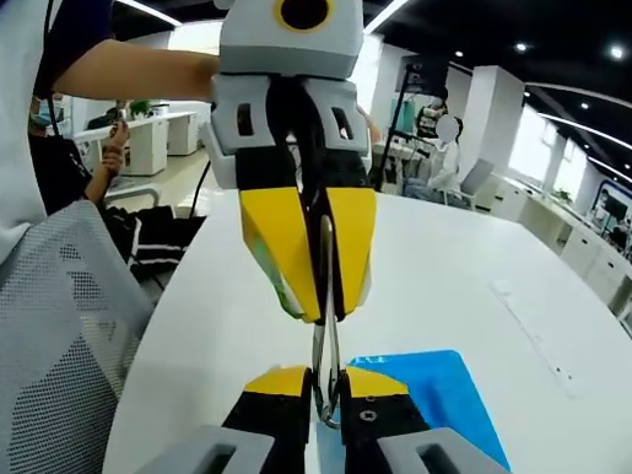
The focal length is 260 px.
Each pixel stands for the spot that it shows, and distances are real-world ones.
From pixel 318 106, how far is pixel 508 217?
134.76 inches

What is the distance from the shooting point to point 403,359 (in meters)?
0.211

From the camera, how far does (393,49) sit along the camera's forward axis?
342.0cm

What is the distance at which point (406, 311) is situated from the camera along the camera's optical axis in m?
0.345

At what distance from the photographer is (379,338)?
11.63 inches

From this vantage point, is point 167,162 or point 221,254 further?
point 167,162

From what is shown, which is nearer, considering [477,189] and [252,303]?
[252,303]

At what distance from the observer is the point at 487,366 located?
0.259m

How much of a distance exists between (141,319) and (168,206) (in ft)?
2.724

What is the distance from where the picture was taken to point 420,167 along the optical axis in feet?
7.215

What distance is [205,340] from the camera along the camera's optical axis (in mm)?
252

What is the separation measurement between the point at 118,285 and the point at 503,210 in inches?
145.96

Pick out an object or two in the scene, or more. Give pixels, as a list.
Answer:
- mesh chair (44,355)

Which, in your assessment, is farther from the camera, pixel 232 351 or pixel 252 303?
pixel 252 303

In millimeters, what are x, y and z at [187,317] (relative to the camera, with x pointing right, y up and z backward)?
(-157, -94, -275)

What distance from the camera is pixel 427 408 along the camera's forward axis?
0.208 metres

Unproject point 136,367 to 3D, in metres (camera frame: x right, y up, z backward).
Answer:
(-0.189, -0.132, -0.197)

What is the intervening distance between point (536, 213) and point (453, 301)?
292.2 centimetres
